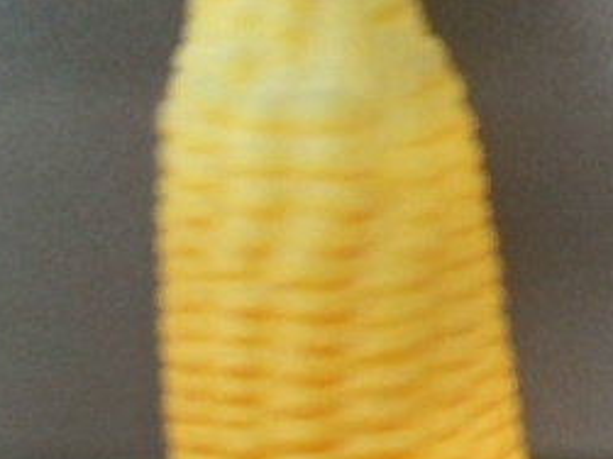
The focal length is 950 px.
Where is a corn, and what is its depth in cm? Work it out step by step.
Pixel: (335, 355)
Opposite edges: (159, 334), (502, 298)
Size in the image = √((502 − 159)² + (334 − 298)²) = 345 px
Real size ≈ 4.4 cm
Depth = focal length × real size / size in the image = 950 × 4.4 / 345 = 12.1 cm
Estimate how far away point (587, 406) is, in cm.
15.0
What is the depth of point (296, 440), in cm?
11.5
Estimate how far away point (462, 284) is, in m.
0.119
